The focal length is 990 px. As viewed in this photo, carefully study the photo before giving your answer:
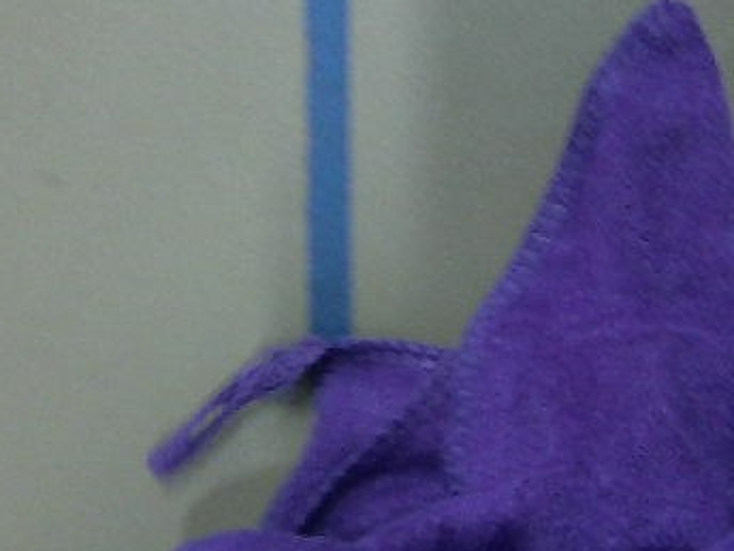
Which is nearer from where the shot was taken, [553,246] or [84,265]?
[553,246]

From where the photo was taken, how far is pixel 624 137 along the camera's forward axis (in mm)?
220

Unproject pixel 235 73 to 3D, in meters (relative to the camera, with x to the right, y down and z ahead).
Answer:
(-0.031, -0.047, 0.237)

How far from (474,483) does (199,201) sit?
3.62 inches

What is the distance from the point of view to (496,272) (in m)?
0.23

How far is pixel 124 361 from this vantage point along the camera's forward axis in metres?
0.24

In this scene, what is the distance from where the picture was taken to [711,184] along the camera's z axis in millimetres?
216

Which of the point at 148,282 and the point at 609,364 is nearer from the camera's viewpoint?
the point at 609,364

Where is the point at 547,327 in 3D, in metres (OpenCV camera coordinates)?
(0.041, 0.012, 0.221)

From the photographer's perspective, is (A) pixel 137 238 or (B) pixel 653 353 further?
(A) pixel 137 238

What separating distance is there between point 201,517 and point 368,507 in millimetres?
41

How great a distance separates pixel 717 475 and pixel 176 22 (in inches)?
6.39

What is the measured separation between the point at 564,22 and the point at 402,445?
0.340 feet

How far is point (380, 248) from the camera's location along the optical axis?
0.757 feet

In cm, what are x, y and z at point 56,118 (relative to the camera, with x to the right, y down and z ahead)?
(-7.3, -3.7, 24.3)

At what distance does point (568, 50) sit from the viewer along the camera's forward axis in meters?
0.22

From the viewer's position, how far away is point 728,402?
8.40 inches

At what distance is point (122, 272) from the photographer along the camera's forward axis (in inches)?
9.49

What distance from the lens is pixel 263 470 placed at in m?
0.23

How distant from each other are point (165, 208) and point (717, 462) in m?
0.14
